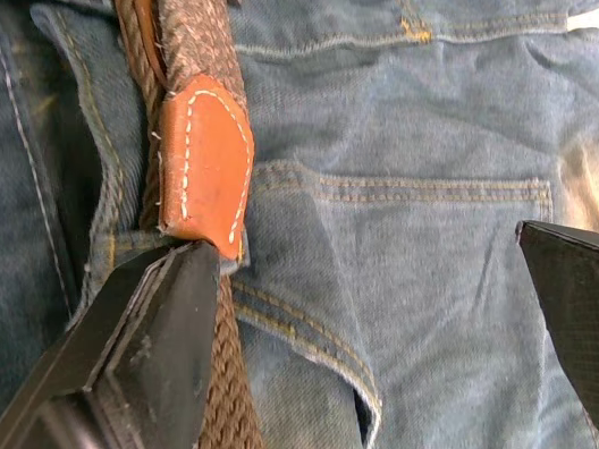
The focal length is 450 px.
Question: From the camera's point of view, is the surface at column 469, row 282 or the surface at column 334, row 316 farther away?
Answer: the surface at column 469, row 282

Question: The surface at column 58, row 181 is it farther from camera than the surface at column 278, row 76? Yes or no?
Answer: no

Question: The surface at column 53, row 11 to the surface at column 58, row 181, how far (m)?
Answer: 0.048 m

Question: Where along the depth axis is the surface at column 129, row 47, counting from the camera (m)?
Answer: 0.117 m

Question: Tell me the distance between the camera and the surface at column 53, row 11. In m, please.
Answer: 0.129 m

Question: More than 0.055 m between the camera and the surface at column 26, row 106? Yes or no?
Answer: yes

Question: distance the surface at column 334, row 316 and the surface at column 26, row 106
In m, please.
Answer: 0.116 m

